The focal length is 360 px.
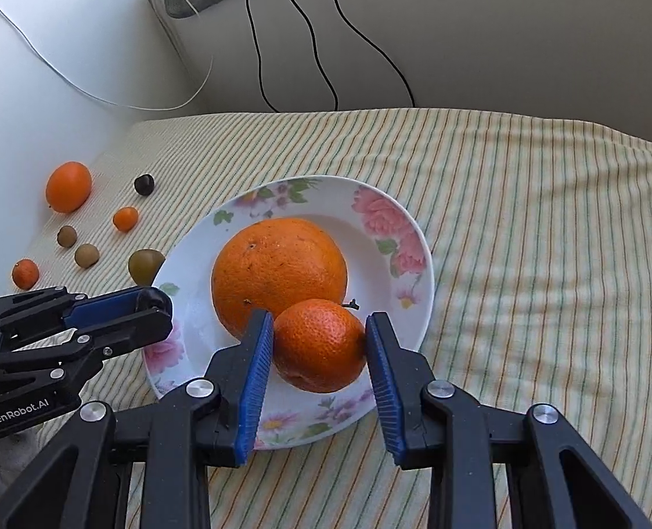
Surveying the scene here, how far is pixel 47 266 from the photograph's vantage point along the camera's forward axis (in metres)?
0.350

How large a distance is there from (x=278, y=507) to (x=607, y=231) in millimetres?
253

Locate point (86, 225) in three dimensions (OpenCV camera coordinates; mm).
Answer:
(-297, -41, 372)

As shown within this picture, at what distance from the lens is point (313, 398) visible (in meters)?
0.165

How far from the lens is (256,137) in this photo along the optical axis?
13.81 inches

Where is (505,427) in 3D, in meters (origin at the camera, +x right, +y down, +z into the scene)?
(0.042, 0.039, 0.071)

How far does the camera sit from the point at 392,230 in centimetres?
20.2

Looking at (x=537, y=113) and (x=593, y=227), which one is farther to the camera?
(x=537, y=113)

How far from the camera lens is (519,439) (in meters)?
0.066

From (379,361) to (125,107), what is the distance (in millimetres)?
609

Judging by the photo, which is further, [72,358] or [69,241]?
[69,241]

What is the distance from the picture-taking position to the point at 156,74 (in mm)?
528

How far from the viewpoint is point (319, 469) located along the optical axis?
161 mm

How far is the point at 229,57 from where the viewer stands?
492 mm

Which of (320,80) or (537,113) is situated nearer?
(537,113)

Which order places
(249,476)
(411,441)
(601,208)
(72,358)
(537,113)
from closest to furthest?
(411,441), (72,358), (249,476), (601,208), (537,113)

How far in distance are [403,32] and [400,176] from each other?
0.250 meters

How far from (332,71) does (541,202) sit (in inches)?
14.23

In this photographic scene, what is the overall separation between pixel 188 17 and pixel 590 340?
652 mm

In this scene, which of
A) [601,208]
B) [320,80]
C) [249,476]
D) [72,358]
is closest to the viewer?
[72,358]

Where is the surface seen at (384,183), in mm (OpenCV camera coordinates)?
(44, -61, 263)

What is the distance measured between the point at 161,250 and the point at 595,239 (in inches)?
13.37

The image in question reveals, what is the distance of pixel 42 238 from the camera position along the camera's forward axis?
40.0 cm
